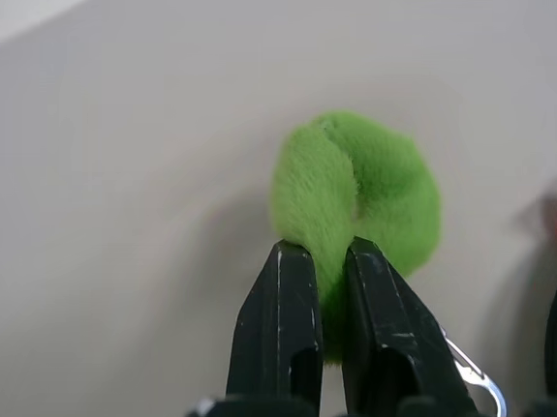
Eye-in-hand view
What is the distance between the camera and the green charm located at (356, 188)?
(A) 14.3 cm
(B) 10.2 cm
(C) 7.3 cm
(B)

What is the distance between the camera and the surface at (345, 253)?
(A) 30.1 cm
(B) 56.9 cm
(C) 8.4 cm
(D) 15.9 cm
(C)

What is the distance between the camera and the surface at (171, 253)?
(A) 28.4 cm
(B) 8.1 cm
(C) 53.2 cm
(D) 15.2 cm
(D)

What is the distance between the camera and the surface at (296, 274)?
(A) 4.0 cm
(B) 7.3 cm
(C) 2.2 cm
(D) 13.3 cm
(B)

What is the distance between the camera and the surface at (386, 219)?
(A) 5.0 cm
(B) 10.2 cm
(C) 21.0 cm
(B)

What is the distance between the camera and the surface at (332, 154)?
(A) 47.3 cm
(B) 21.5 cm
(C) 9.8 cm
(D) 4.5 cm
(C)

